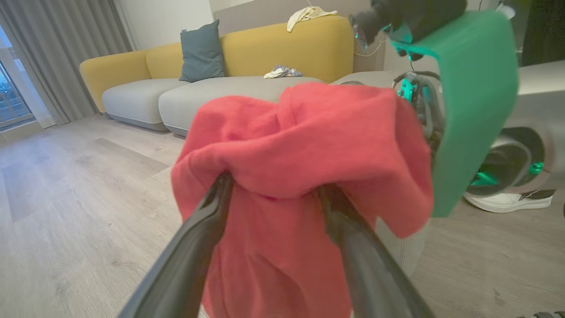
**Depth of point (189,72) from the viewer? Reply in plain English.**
Seen from the camera, point (189,72) lies at a depth of 6.1 feet.

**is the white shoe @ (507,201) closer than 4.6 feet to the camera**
yes

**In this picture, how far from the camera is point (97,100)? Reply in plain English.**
Relative to the camera, point (97,100) sits at a depth of 7.9 feet.

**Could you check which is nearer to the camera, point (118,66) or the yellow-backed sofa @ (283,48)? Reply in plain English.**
The nearer to the camera, of point (118,66) and the yellow-backed sofa @ (283,48), is the yellow-backed sofa @ (283,48).

